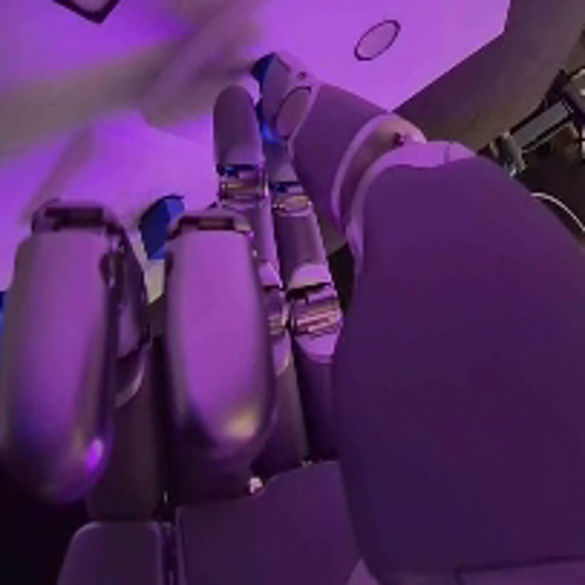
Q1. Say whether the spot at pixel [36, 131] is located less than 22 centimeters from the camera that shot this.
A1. Yes.

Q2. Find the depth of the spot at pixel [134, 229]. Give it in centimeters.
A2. Roughly 19 centimeters.

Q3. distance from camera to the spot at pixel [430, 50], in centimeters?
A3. Roughly 19 centimeters.

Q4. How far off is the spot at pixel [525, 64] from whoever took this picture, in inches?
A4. Roughly 12 inches.

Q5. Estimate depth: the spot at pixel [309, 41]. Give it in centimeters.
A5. Roughly 13 centimeters.

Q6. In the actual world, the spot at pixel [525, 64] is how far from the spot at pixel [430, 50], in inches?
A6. Roughly 8 inches.

